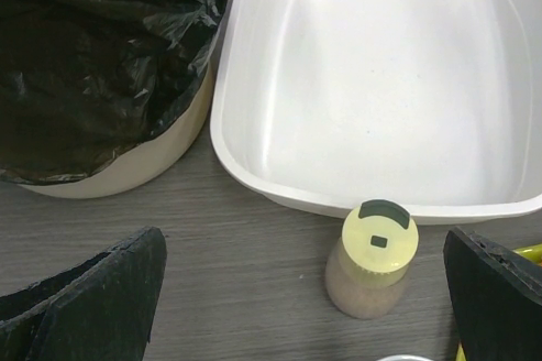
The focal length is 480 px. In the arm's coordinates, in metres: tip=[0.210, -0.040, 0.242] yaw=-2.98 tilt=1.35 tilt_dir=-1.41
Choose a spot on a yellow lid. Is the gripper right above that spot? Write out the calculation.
Yellow lid: pixel (380, 230)
Going straight down, the gripper lands at: (311, 348)
Error right in the image: about 0.042 m
Error up in the image: about 0.053 m
Image right, in the arm's axes = (cos(yaw), sin(yaw)) = (cos(-2.98), sin(-2.98)) = (-0.987, -0.161)
Image up, in the arm's axes = (-sin(yaw), cos(yaw)) = (0.161, -0.987)
Move = error right * image right + error up * image up = 0.042 * (-0.987, -0.161) + 0.053 * (0.161, -0.987) = (-0.033, -0.059) m
New position = tip + move = (0.210, -0.040) + (-0.033, -0.059) = (0.177, -0.099) m
Length of the move = sqrt((-0.033)^2 + (-0.059)^2) = 0.068 m
Lined up (within 0.02 m)? 0.068 >= 0.02, so no
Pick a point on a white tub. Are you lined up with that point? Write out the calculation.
White tub: pixel (394, 89)
Going straight down, the gripper lands at: (311, 348)
Error right in the image: about 0.079 m
Error up in the image: about 0.239 m
Image right, in the arm's axes = (cos(yaw), sin(yaw)) = (cos(-2.98), sin(-2.98)) = (-0.987, -0.161)
Image up, in the arm's axes = (-sin(yaw), cos(yaw)) = (0.161, -0.987)
Move = error right * image right + error up * image up = 0.079 * (-0.987, -0.161) + 0.239 * (0.161, -0.987) = (-0.039, -0.249) m
New position = tip + move = (0.210, -0.040) + (-0.039, -0.249) = (0.171, -0.289) m
Length of the move = sqrt((-0.039)^2 + (-0.249)^2) = 0.252 m
Lined up (within 0.02 m)? 0.252 >= 0.02, so no
